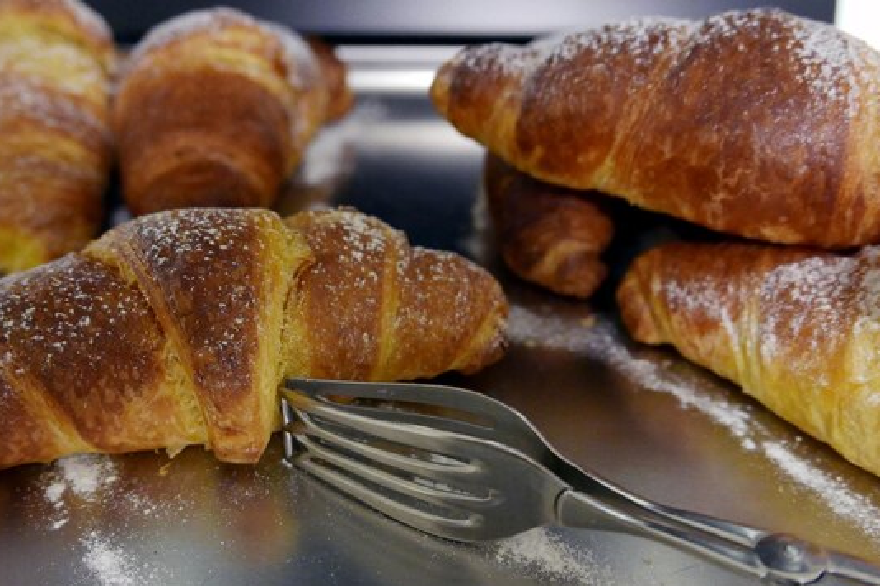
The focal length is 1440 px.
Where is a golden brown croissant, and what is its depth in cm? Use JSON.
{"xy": [218, 111], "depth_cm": 47.7}
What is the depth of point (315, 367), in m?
0.37
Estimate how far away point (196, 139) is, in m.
0.47
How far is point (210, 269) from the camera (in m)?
0.36
